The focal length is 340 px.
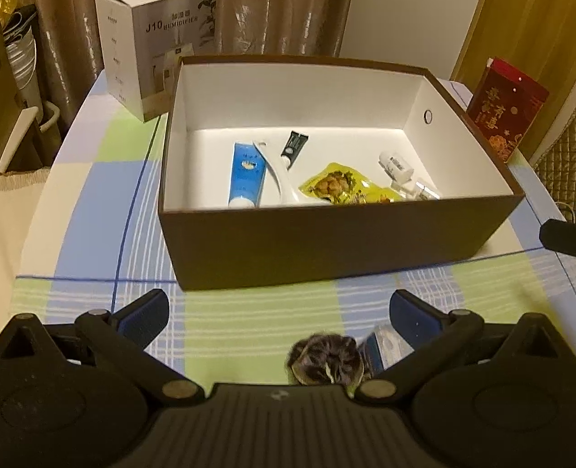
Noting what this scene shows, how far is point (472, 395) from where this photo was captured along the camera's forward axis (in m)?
0.055

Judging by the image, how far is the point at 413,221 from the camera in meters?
0.273

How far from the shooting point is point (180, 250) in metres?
0.252

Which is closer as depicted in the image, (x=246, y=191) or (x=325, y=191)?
(x=246, y=191)

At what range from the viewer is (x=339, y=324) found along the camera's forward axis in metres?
0.311

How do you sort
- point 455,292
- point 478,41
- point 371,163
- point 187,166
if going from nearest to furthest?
point 455,292, point 187,166, point 371,163, point 478,41

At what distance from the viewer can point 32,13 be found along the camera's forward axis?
0.848 metres

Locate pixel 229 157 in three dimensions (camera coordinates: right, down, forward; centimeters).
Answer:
(-7.5, -9.8, 42.1)

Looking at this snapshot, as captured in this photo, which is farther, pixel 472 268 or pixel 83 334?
pixel 472 268

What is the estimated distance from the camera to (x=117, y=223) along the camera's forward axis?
340 millimetres

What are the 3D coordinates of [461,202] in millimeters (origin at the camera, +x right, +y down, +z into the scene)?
(150, -25, 264)

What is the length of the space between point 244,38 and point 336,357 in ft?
4.811

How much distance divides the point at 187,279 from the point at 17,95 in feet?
4.083

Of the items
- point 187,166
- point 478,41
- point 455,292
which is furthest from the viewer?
point 478,41

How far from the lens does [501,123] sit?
44.7 centimetres

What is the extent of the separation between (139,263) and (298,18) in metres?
1.368

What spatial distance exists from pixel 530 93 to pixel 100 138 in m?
0.644

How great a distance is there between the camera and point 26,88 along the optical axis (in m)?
0.967

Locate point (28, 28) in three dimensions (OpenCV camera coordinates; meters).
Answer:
(-1.018, -0.780, 0.835)

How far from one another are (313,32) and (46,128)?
126.9 centimetres

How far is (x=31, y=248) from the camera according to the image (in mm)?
300

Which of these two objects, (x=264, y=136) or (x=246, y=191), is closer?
(x=246, y=191)

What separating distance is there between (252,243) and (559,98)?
3.568 feet
